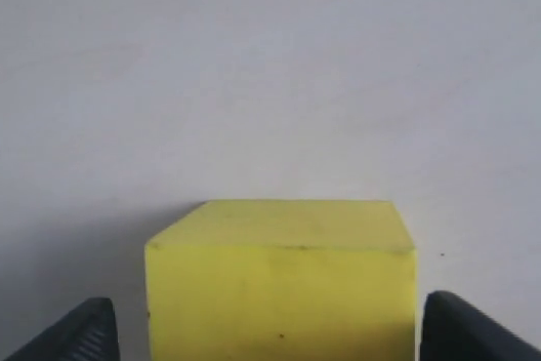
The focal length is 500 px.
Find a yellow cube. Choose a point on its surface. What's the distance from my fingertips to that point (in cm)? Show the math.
Where the fingertips would meet: at (270, 333), depth ≈ 12.0 cm
Yellow cube: at (282, 301), depth ≈ 11.1 cm
Forward = object depth - fingertip depth = 11.1 - 12.0 = -0.9 cm
Right of the fingertips ≈ 0.2 cm
Down from the fingertips ≈ -1.0 cm
Total distance = sqrt(forward^2 + right^2 + down^2) = sqrt((-0.9)^2 + 0.2^2 + (-1.0)^2) = 1.4 cm
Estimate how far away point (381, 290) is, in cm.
10.6
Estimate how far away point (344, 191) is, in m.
0.168
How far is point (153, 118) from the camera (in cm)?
17.6
